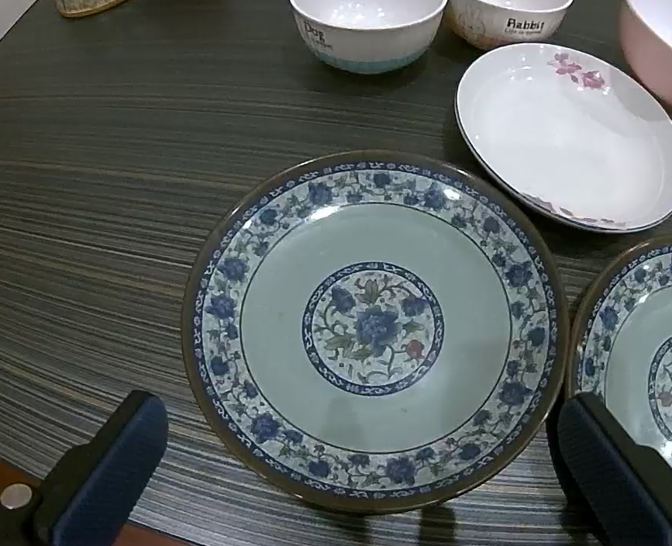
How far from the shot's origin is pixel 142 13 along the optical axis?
1.303ft

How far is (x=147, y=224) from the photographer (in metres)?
0.283

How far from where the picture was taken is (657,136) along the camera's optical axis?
0.272m

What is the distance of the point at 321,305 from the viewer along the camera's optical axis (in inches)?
9.54

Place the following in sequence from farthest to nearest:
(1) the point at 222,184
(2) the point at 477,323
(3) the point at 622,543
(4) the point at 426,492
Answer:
(1) the point at 222,184 > (2) the point at 477,323 > (4) the point at 426,492 > (3) the point at 622,543

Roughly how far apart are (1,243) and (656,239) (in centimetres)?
43.5

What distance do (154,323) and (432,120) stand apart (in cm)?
22.1

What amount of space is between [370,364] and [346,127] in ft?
0.537

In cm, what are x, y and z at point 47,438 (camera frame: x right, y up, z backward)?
(-16.6, -9.6, -22.5)

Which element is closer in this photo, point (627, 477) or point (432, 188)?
point (627, 477)

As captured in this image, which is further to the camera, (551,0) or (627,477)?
(551,0)

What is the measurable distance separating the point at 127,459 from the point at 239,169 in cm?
24.0

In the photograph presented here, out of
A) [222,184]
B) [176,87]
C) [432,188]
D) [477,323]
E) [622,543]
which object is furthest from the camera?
[176,87]

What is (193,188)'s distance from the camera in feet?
0.960

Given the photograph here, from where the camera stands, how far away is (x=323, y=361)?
9.02 inches

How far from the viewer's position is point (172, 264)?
26.9 cm

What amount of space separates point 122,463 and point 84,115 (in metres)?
0.343

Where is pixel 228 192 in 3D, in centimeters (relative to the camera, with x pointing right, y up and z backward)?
(-6.8, 4.9, -29.0)

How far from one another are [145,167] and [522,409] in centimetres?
27.6

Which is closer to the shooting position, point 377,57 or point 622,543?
point 622,543

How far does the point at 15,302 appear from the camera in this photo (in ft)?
0.864

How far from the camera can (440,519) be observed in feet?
0.658

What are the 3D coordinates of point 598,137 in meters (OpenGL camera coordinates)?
(0.184, 0.094, -0.289)
